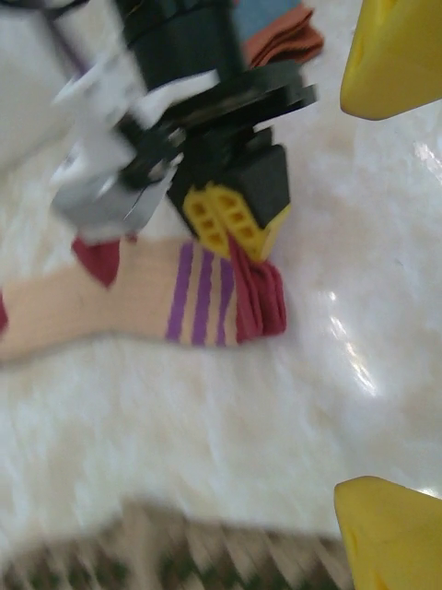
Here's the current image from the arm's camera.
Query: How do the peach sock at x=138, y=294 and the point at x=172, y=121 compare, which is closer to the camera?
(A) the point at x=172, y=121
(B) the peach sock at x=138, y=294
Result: (A) the point at x=172, y=121
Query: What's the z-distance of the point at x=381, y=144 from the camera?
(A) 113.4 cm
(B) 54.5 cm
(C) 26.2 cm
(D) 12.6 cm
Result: (C) 26.2 cm
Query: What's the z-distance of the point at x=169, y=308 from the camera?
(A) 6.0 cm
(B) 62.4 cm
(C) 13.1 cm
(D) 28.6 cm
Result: (D) 28.6 cm
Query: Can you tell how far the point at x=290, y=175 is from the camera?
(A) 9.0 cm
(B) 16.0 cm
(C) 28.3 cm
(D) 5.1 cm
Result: (C) 28.3 cm
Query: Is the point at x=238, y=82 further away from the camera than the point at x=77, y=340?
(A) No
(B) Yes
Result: (A) No
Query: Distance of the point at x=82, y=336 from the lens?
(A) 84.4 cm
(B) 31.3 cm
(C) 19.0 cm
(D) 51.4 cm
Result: (B) 31.3 cm
